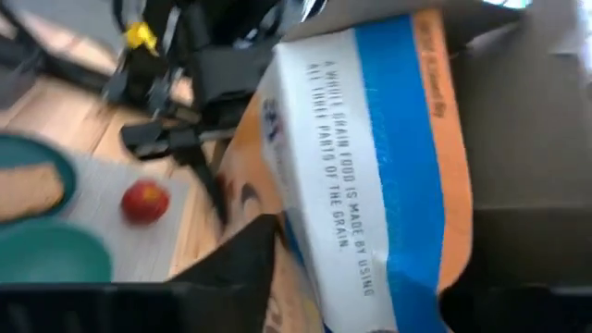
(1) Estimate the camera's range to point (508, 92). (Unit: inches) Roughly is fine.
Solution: 4 inches
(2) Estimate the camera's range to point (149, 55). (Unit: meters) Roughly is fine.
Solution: 0.59 meters
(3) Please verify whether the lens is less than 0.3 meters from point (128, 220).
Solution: no
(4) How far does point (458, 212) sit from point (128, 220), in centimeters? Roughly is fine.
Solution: 55 centimeters
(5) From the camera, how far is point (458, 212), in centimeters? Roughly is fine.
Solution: 7 centimeters
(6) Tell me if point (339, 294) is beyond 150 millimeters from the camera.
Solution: no
